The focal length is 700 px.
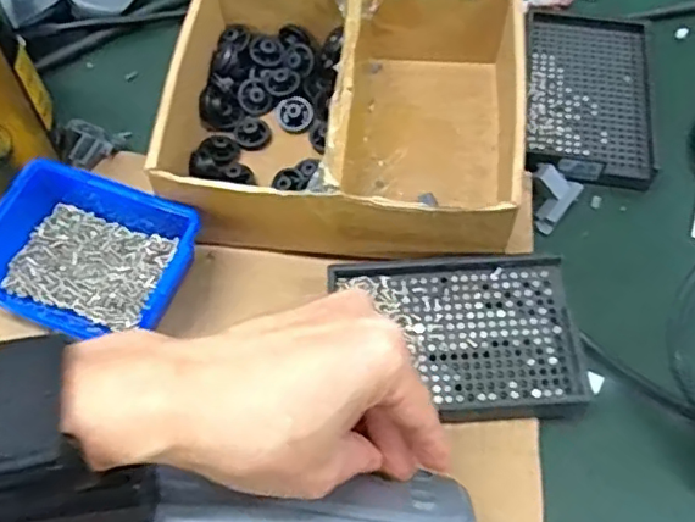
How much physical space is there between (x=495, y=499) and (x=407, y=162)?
0.21 metres

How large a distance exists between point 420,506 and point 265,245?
19.3cm

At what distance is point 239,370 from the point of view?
235 mm

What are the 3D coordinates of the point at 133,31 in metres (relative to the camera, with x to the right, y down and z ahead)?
(-0.159, -0.171, 0.522)

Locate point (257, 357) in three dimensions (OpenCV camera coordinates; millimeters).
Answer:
(-31, 33, 239)

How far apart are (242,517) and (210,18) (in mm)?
314

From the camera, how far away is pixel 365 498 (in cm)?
29.7

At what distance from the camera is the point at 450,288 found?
0.40 metres

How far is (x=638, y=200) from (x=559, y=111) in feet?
0.26

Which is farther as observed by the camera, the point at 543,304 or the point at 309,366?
the point at 543,304

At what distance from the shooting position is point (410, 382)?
0.844ft

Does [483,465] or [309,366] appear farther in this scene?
[483,465]

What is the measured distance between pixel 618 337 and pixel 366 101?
221mm

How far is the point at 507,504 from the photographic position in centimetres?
35.8

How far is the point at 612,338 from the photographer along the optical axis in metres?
0.41

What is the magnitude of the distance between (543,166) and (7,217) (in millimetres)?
321

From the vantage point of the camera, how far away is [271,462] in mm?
233

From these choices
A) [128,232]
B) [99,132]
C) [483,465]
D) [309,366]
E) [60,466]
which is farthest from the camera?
[99,132]

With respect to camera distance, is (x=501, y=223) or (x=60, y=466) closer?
(x=60, y=466)

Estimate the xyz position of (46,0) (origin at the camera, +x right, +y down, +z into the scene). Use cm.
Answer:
(-21.8, -18.9, 51.1)

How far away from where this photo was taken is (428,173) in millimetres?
448

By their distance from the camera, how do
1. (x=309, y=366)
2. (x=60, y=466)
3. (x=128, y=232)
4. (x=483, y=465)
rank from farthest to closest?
1. (x=128, y=232)
2. (x=483, y=465)
3. (x=309, y=366)
4. (x=60, y=466)

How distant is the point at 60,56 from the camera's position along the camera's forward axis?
0.50 m
